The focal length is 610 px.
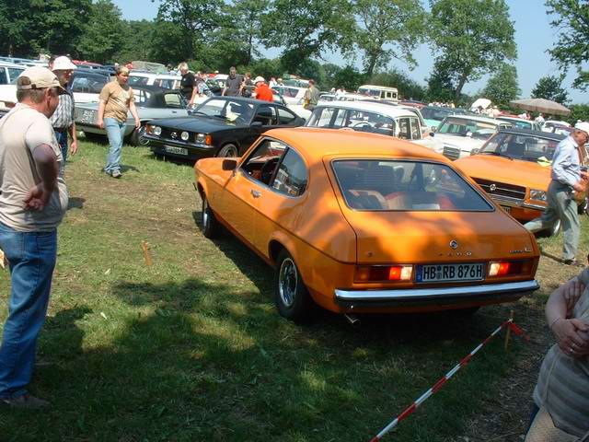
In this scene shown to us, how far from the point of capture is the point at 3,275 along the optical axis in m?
5.36

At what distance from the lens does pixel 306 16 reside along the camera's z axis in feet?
220

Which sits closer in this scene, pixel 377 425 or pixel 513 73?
pixel 377 425

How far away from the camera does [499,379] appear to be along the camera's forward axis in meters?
4.40

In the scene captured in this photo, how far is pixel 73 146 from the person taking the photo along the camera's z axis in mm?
7996

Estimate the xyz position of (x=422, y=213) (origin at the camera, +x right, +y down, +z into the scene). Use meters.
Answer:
(1.02, -0.06, 4.85)

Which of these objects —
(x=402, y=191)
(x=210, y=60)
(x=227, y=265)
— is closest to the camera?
(x=402, y=191)

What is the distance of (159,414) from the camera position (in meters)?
3.53

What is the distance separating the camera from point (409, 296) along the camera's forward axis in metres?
4.30

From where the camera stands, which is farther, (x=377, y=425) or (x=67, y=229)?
(x=67, y=229)

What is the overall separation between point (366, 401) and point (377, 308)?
694mm

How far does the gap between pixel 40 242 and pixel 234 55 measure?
68736 millimetres

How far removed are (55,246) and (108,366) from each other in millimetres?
942

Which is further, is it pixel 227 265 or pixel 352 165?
pixel 227 265

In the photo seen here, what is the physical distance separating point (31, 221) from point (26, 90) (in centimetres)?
71

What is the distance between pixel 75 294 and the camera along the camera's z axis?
5.24 metres

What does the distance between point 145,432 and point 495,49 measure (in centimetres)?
7811

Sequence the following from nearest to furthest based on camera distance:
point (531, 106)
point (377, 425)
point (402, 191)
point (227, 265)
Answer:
point (377, 425)
point (402, 191)
point (227, 265)
point (531, 106)

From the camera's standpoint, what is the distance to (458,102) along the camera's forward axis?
6981cm

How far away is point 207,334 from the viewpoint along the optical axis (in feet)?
15.3

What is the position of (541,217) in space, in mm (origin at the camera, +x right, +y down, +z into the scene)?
(3303, -43, 8141)

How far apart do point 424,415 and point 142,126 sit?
1147cm

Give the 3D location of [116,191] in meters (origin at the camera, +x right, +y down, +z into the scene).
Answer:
(-2.77, -0.45, 9.48)
